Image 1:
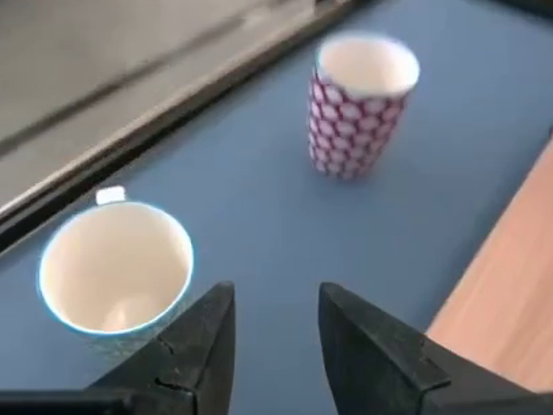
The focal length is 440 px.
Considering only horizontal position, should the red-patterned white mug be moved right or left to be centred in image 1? left
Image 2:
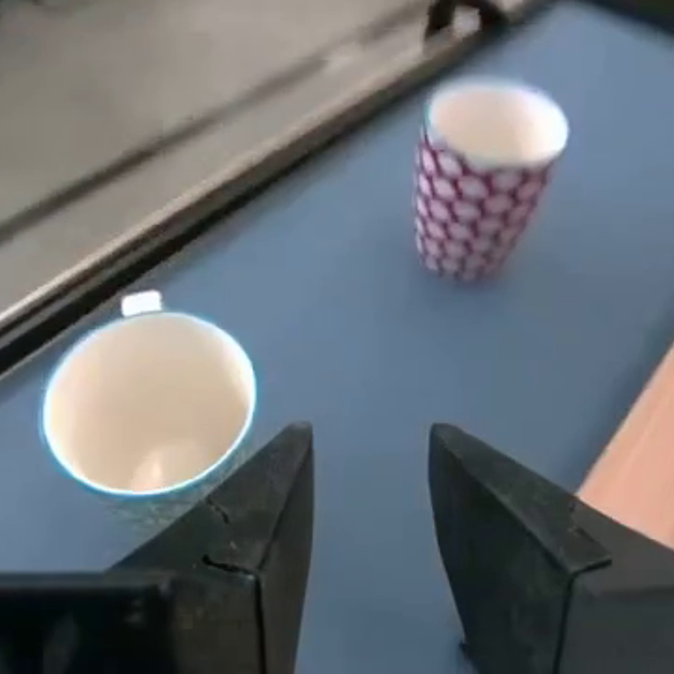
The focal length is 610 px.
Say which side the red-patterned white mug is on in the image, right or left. right
